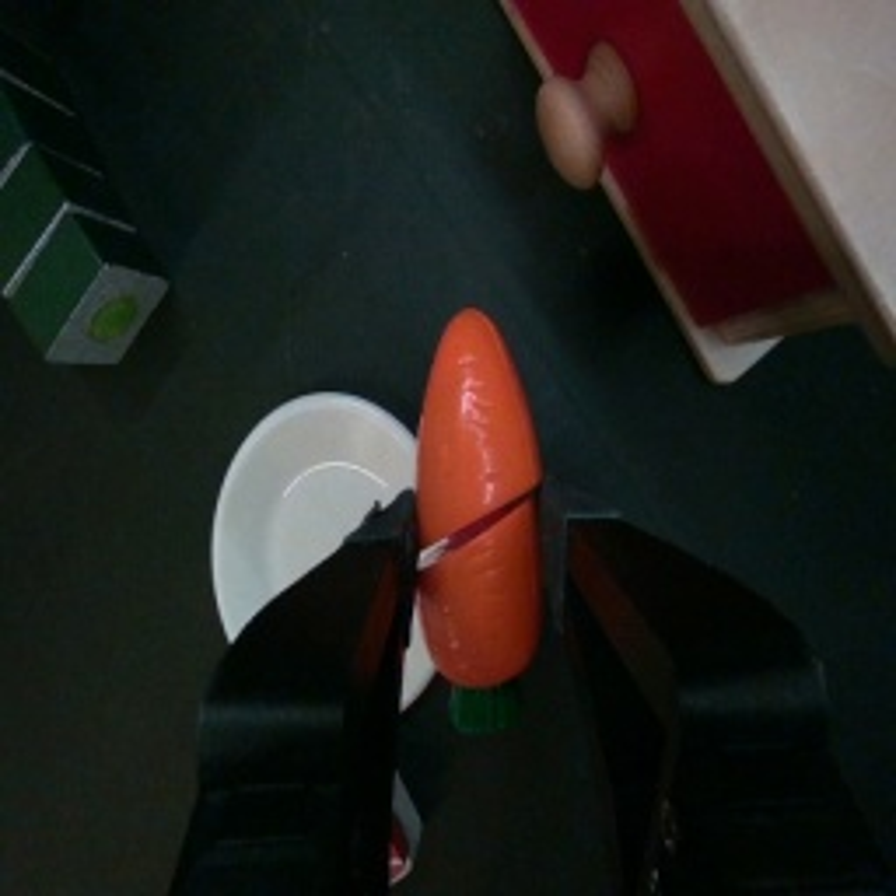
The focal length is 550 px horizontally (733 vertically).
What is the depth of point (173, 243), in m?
0.30
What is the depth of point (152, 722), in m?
0.31
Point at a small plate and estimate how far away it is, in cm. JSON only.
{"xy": [306, 477], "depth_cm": 28.2}
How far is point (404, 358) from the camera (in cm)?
27.8
